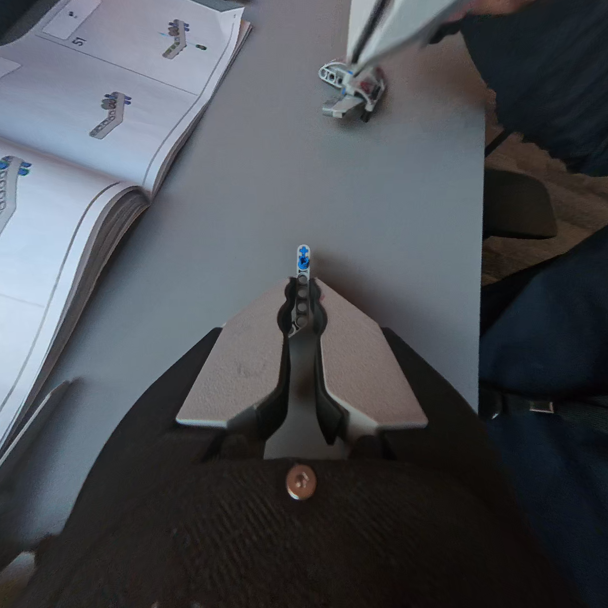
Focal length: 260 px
(1) How far into the scene is the point at 548,94, counting from the camera?
Solution: 218 millimetres
(2) For this image, determine the depth of the point at 373,190.
Solution: 200 millimetres
(3) Depth-wise, how much farther is the point at 560,227 than the point at 102,130?
Solution: 1221 millimetres
(4) Which lies at the greater depth: the point at 550,64 or the point at 219,449?
Solution: the point at 550,64
(5) How far is the point at 550,64 to the point at 219,449?
Solution: 340 millimetres
(6) depth from camera for the point at 253,44
Solution: 220 millimetres
